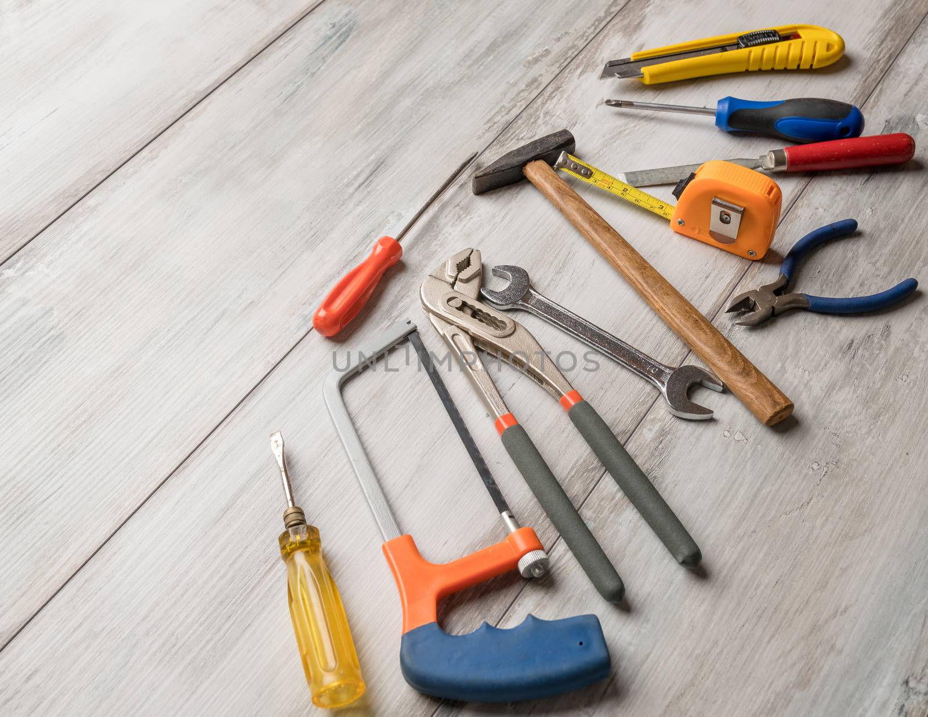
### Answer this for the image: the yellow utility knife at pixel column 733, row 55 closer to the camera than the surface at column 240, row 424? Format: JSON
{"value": false}

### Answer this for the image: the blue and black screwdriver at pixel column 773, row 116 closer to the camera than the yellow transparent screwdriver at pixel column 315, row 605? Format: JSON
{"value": false}

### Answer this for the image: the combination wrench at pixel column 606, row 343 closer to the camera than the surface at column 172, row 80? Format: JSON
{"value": true}

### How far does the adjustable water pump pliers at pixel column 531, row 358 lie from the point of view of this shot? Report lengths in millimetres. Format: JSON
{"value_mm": 677}

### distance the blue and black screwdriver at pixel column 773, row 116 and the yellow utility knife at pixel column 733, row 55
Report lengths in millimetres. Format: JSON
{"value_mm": 78}

